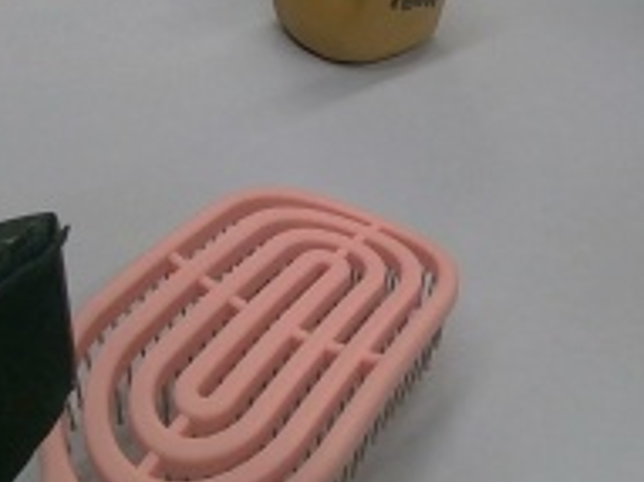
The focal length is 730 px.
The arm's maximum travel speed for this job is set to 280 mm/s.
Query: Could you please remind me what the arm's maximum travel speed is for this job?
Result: The arm's maximum travel speed is 280 mm/s.
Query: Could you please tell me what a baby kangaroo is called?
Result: A joey
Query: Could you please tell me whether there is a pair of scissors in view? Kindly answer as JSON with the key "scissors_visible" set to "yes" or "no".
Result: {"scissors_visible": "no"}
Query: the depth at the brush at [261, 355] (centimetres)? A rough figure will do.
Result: 17 centimeters
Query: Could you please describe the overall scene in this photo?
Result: A pink vented hairbrush with an oval, looping pattern lies bristles-down on a plain, light grey surface. The bottom of a mustard-tan object with some dark lettering shows at the top edge, and a dark shape, probably part of the gripper, comes in from the left.
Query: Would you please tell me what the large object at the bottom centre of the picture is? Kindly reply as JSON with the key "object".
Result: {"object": "hairbrush"}
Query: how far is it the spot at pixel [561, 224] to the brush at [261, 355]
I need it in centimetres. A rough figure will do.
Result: 15 centimeters
